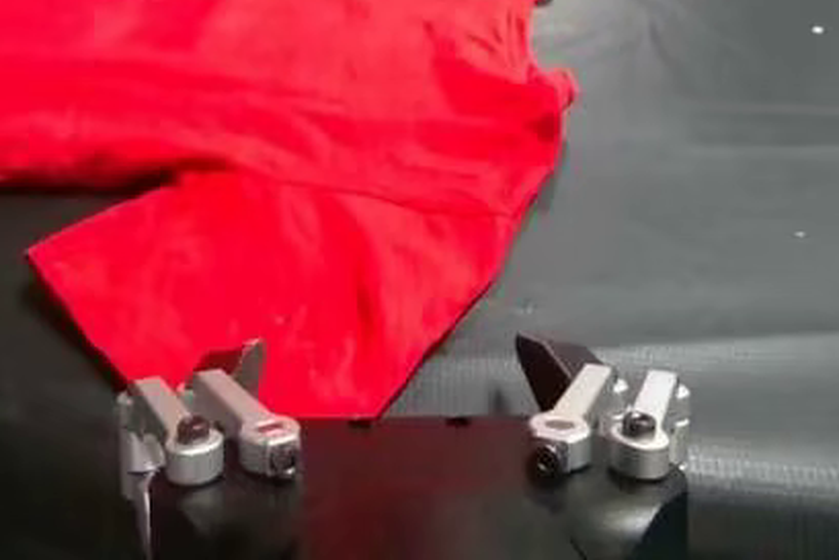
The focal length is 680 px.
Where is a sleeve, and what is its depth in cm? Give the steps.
Pixel: (296, 267)
Opposite edges: (31, 254), (452, 325)
Size in pixels = √((452 − 31)² + (325 − 254)²) = 427 px
Actual size ≈ 17.1 cm
Distance from the camera = focal length × actual size ÷ size in pixels = 680 × 17.1 ÷ 427 = 27.2 cm
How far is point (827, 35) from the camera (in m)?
0.44
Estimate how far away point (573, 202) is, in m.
0.32
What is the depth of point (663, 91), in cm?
39.0
